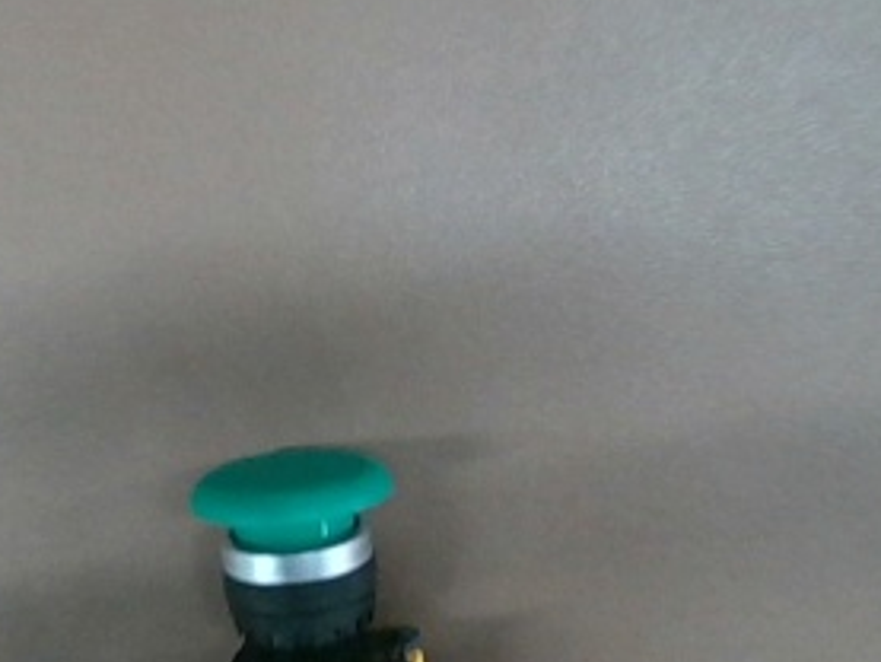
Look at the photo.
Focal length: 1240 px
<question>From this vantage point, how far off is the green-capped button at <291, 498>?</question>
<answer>around 23.5 cm</answer>
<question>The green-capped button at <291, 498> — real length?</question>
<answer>around 3.8 cm</answer>
